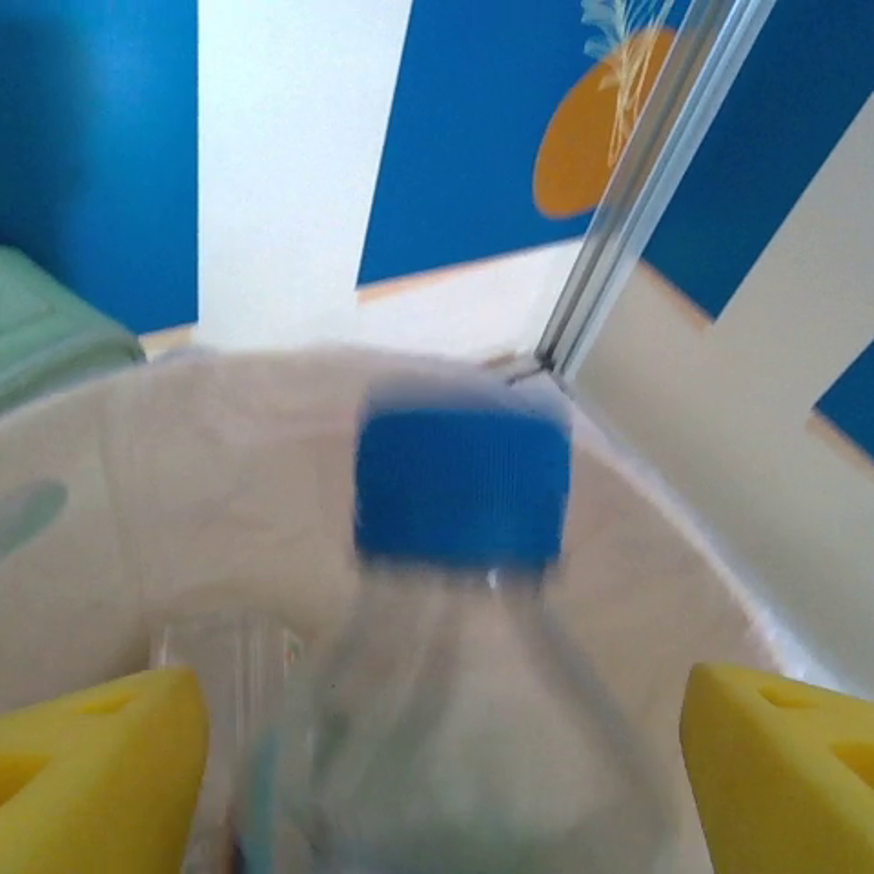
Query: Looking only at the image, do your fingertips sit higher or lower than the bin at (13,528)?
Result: Lower.
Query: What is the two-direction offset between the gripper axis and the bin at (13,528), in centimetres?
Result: Left 13.2 centimeters, down 5.0 centimeters.
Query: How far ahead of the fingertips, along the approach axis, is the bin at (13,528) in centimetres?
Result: About 11.6 centimeters.
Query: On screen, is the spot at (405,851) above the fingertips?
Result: No.
